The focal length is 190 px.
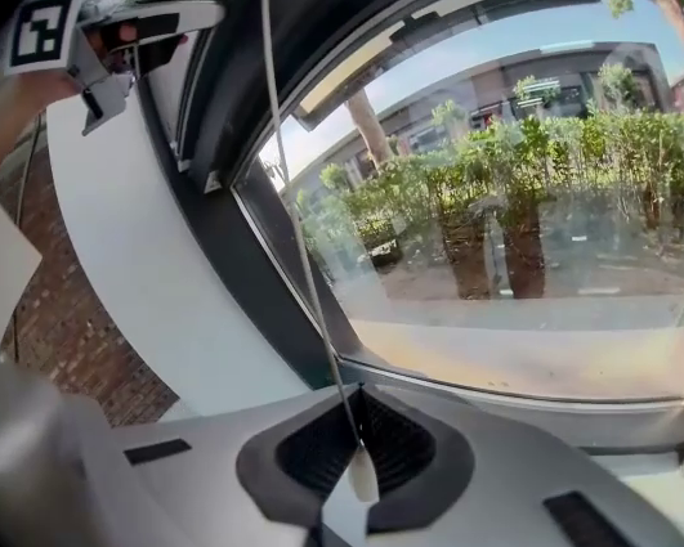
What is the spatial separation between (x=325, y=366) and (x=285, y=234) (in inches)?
15.69

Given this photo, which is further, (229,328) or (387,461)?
(229,328)

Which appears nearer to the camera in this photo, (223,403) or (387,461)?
(387,461)

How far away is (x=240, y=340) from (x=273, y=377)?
0.146 meters

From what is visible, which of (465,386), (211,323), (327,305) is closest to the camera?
(465,386)

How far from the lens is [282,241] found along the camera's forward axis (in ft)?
1.608

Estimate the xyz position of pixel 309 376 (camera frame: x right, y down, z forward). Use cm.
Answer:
(-10.1, 30.4, 53.3)

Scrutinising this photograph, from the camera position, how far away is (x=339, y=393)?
9.2cm

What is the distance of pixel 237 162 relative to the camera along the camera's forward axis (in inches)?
13.00

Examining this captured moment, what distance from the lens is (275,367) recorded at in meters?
0.498

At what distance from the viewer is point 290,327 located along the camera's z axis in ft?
1.654

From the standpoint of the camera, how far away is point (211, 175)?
319 mm

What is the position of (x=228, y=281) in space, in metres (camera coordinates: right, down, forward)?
(-0.262, 0.015, 0.424)

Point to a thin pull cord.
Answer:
[291,201]

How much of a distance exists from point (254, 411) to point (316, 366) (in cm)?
52.2

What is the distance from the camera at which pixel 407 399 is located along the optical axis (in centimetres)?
7.8

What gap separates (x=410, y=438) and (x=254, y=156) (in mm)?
436

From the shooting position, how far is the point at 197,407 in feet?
1.275

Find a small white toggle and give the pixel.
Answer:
(361,472)
